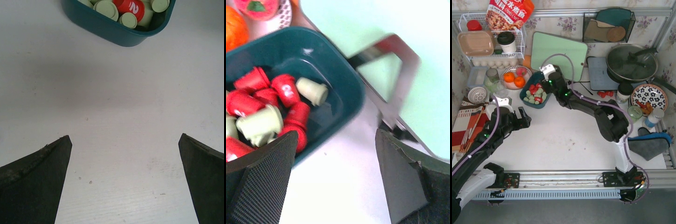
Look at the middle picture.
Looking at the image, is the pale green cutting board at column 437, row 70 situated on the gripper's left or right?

Right

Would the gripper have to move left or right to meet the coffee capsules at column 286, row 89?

Left

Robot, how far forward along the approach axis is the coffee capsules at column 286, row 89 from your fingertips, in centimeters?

About 11.2 cm

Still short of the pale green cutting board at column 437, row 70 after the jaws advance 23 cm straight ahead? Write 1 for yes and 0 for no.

0

